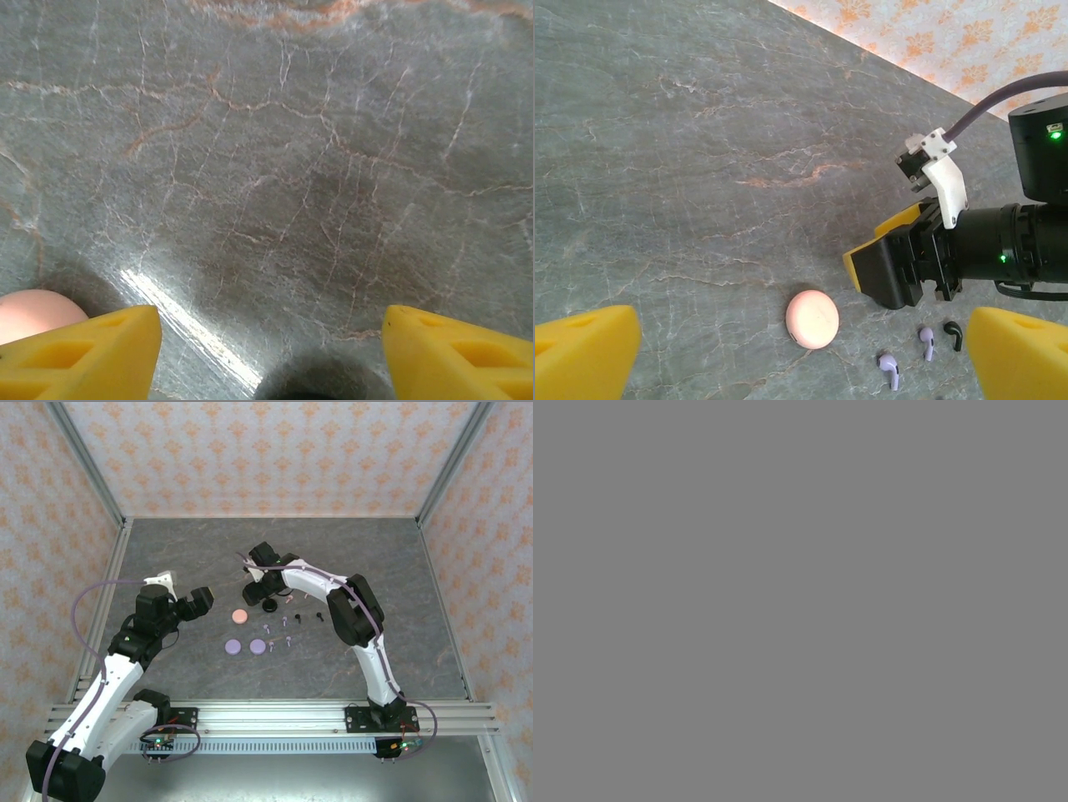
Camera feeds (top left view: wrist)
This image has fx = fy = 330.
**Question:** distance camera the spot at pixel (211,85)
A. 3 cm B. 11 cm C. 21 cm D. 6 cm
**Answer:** B.

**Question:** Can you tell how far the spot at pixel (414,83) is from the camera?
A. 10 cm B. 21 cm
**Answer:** A.

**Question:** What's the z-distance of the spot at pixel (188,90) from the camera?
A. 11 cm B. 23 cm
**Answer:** A.

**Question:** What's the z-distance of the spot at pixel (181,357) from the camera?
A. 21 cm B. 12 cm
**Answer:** B.

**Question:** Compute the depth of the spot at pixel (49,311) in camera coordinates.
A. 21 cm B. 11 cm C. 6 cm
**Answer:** B.

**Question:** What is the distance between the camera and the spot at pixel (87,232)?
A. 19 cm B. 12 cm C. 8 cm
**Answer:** B.

